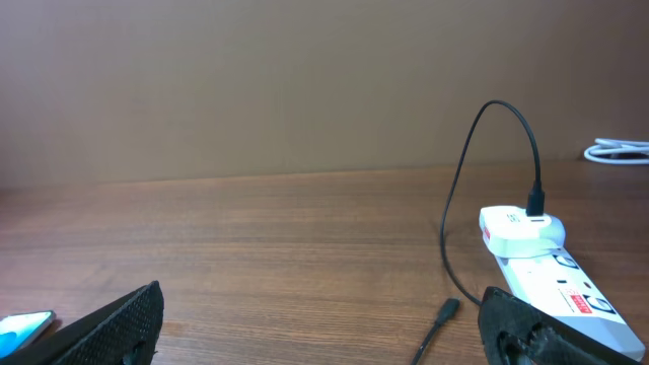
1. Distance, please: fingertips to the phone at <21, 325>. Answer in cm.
42.8 cm
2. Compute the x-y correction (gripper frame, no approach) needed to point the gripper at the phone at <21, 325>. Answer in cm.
32.3 cm left and 21.6 cm down
